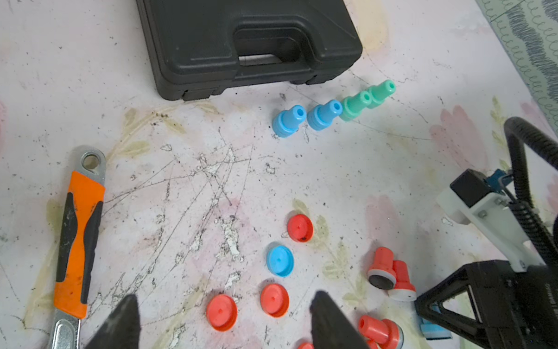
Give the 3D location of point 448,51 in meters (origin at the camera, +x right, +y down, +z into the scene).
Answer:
(0.279, -0.197, 0.561)

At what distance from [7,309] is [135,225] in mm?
102

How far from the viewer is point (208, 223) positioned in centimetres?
29.3

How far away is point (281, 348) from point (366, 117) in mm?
274

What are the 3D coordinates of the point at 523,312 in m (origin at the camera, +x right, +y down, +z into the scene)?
(0.190, 0.100, 0.302)

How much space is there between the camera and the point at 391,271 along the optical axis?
1.153 ft

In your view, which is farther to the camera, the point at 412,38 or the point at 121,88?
the point at 412,38

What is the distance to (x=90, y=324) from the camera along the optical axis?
0.757ft

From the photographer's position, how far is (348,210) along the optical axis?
0.378 metres

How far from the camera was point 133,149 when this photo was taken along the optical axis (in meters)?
0.272

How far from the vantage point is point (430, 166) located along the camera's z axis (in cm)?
46.2

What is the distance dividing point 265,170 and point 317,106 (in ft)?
0.329

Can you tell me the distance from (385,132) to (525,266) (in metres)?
0.190

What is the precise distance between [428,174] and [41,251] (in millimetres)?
447

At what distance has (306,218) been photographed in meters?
0.340

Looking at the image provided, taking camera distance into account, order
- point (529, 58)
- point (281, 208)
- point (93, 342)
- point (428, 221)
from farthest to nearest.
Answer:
point (529, 58) → point (428, 221) → point (281, 208) → point (93, 342)

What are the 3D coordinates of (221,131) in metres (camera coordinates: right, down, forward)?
(-0.062, -0.043, 0.321)

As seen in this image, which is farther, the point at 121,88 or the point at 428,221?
the point at 428,221

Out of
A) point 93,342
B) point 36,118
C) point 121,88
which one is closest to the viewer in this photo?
point 93,342

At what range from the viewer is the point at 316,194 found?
36.1cm

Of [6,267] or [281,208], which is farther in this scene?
[281,208]

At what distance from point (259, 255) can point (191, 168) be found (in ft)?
0.335

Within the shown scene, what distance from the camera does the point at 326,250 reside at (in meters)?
0.351
